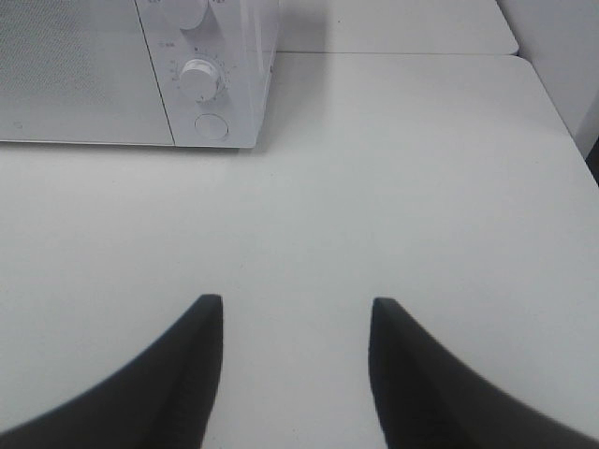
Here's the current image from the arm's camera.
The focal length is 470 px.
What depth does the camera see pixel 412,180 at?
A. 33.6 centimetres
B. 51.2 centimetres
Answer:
B
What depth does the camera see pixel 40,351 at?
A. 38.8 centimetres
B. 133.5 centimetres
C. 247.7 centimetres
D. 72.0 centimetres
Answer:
A
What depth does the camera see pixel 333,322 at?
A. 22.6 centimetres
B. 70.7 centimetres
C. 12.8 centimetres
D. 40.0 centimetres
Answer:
D
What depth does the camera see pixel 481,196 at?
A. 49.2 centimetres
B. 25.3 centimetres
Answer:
A
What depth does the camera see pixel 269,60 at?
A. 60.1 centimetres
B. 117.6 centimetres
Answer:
A
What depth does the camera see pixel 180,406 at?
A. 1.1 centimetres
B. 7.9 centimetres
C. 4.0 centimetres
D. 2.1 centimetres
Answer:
B
